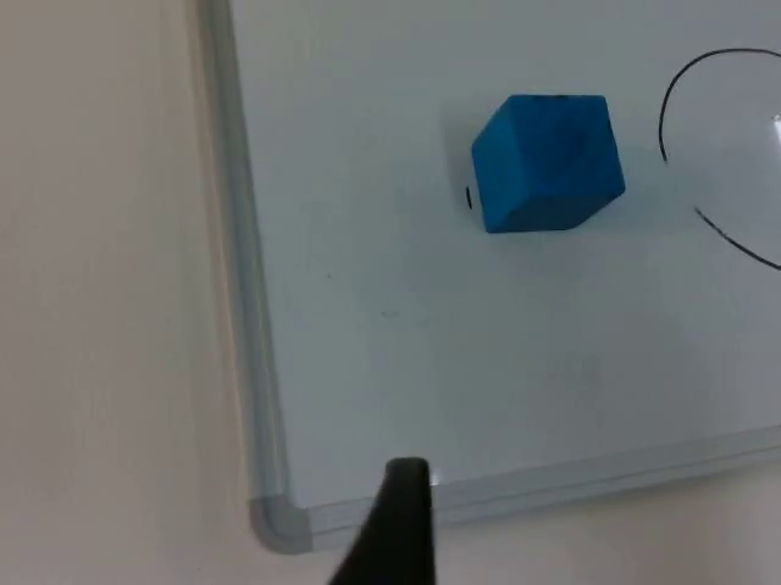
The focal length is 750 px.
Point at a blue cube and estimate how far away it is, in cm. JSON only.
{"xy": [549, 162], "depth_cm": 33.0}
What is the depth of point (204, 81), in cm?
35.8
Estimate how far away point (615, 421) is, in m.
0.355
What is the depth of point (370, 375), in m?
0.330
